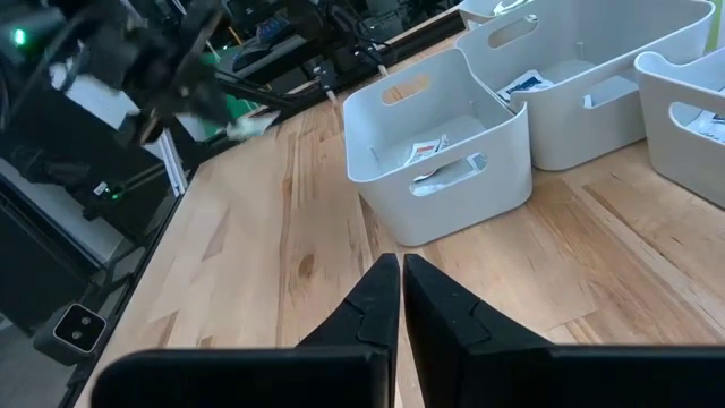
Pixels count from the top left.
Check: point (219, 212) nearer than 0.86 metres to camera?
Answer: yes
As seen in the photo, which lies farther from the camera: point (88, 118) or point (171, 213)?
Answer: That would be point (88, 118).
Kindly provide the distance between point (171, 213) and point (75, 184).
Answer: approx 0.302 metres
